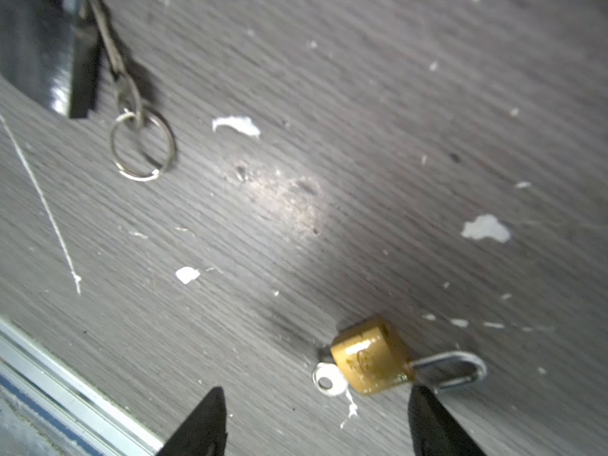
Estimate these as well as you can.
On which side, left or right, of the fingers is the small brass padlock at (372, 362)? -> right
